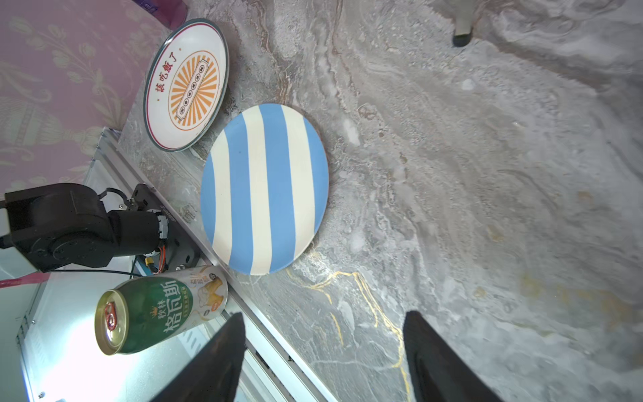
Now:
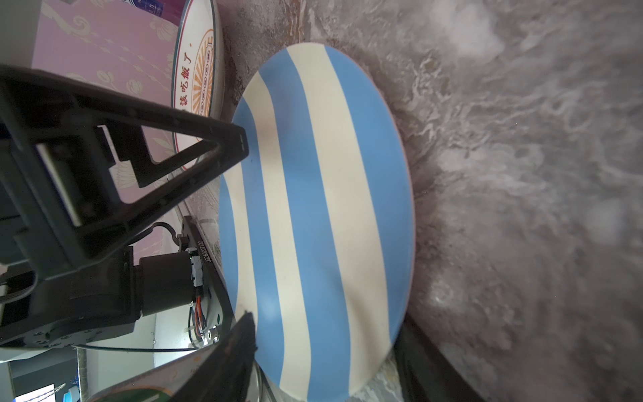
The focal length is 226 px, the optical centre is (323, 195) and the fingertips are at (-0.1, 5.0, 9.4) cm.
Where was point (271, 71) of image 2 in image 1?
[267, 111]
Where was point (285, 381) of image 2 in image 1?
[254, 270]
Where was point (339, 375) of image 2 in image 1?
[288, 256]
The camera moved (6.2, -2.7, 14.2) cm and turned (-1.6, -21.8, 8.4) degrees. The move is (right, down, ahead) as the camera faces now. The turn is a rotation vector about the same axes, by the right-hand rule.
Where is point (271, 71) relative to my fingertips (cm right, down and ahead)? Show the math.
In image 1: (267, 111)
Lens distortion: small
With the camera's turn undone = (267, 111) rotated by (1.6, 21.8, -8.4) degrees = (342, 109)
Parallax in x = 342 − 271 = 71 px
Pixels from centre = 342 − 323 = 19 px
Depth = (focal length × move right − pixels from centre × move ahead) / parallax = (226 × 6.2 − 19 × 14.2) / 71 = (1401.2 − 269.8) / 71 = 1131.4 / 71 = 15.9 cm
Right of the camera ≈ -3.7 cm
Down from the camera ≈ -8.2 cm
Offset = (right, down, depth) − fingertips = (-3.7, -8.2, 15.9) − (-0.1, 5.0, 9.4) = (-3.6, -13.2, 6.5) cm
Is that point where the fingertips would close? no
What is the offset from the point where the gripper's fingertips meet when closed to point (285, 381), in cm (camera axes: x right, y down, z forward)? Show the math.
In image 1: (254, 270)
Lens distortion: small
With the camera's turn undone = (254, 270) rotated by (1.6, 21.8, -8.4) degrees = (353, 263)
Parallax in y = 263 − 381 = -118 px
Pixels from centre = 263 − 195 = 68 px
Depth = (focal length × move down − pixels from centre × move ahead) / parallax = (226 × (-2.7) − 68 × 14.2) / (-118) = (-610.2 − 965.6) / (-118) = -1575.8 / (-118) = 13.4 cm
Right of the camera ≈ -2.2 cm
Down from the camera ≈ 10.3 cm
Offset = (right, down, depth) − fingertips = (-2.2, 10.3, 13.4) − (-0.1, 5.0, 9.4) = (-2.1, 5.3, 4.0) cm
Is that point where the fingertips would close? no
